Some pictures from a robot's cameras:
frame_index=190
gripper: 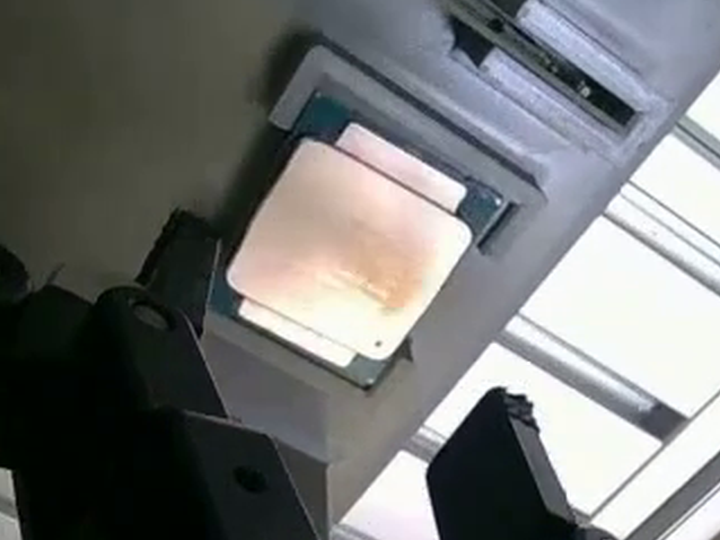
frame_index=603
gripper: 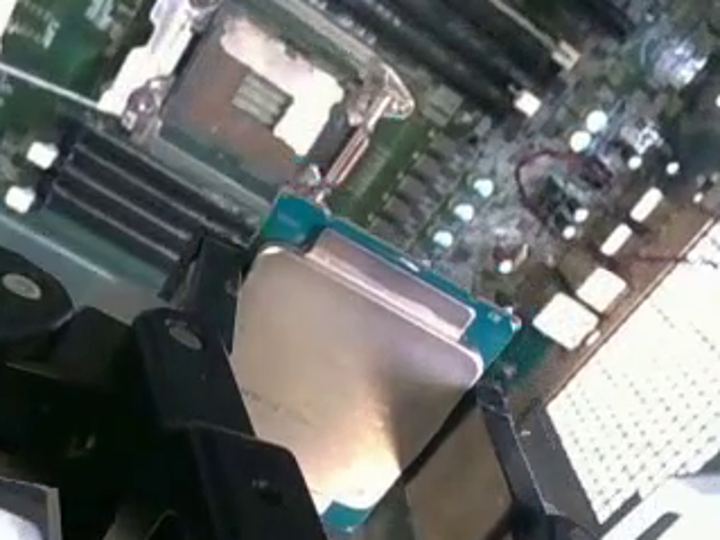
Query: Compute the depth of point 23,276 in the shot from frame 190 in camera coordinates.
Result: 10.5cm.
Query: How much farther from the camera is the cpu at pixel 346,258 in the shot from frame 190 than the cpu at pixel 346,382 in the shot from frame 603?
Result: 4.8cm.
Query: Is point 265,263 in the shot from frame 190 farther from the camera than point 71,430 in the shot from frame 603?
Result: Yes.
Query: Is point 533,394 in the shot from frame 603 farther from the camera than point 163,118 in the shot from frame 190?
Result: Yes.
